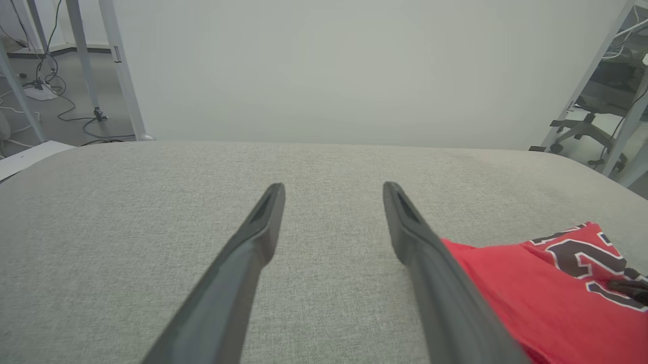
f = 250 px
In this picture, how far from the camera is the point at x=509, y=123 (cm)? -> around 65.7 cm
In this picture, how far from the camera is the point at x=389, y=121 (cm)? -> around 62.3 cm
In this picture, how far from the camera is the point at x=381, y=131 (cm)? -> around 63.6 cm
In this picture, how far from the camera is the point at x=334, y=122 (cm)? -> around 61.2 cm
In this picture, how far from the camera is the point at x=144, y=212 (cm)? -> around 23.7 cm
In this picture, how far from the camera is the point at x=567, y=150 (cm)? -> around 132.6 cm
